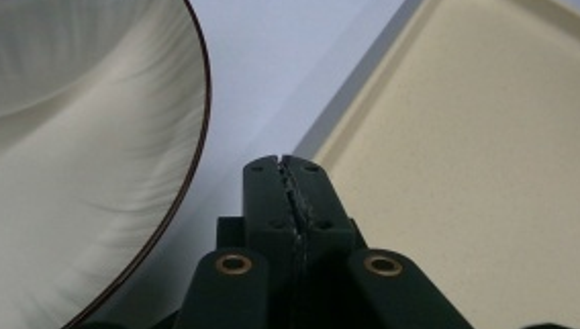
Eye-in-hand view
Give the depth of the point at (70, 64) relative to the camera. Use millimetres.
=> approx. 93 mm
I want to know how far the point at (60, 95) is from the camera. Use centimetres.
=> approx. 13.5 cm
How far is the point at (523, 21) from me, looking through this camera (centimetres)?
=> approx. 24.2 cm
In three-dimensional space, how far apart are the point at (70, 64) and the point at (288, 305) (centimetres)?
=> approx. 6.9 cm
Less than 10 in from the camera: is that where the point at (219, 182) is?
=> yes
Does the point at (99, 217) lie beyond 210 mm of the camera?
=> no
